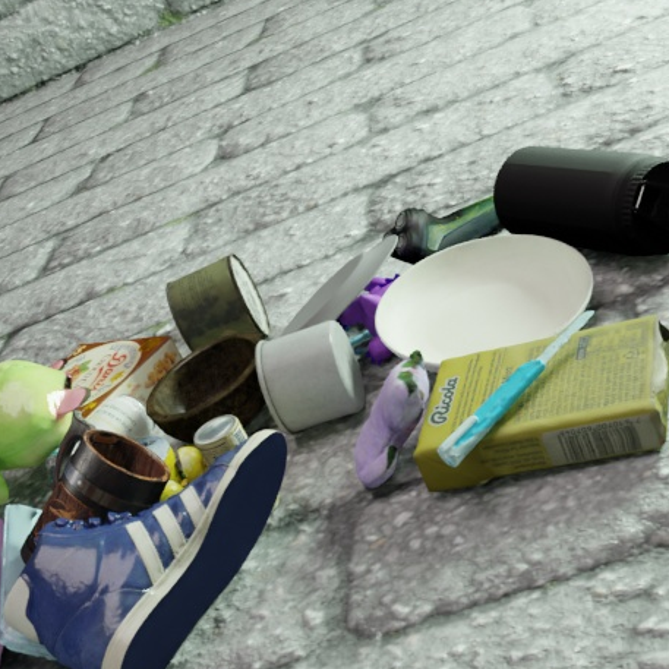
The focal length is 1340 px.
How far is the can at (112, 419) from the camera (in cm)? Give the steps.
Opposite edges: (48, 467), (157, 428)
Actual size across the line of sight ~ 10.6 cm
Size in pixels = sqrt((157 - 48)**2 + (467 - 428)**2) = 116 px
Distance = focal length * actual size / size in pixels = 1340 * 10.6 / 116 = 122.4 cm
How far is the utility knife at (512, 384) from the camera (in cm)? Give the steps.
Opposite edges: (589, 309), (443, 461)
Actual size across the line of sight ~ 14.8 cm
Size in pixels = sqrt((589 - 443)**2 + (461 - 309)**2) = 211 px
Distance = focal length * actual size / size in pixels = 1340 * 14.8 / 211 = 94.0 cm
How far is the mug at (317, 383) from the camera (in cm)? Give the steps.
Opposite edges: (261, 391), (358, 361)
Actual size across the line of sight ~ 8.6 cm
Size in pixels = sqrt((358 - 261)**2 + (391 - 361)**2) = 102 px
Distance = focal length * actual size / size in pixels = 1340 * 8.6 / 102 = 113.0 cm
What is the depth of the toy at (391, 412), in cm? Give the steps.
Opposite edges: (421, 355), (359, 480)
Actual size across the line of sight ~ 10.5 cm
Size in pixels = sqrt((421 - 359)**2 + (480 - 355)**2) = 140 px
Distance = focal length * actual size / size in pixels = 1340 * 10.5 / 140 = 100.5 cm
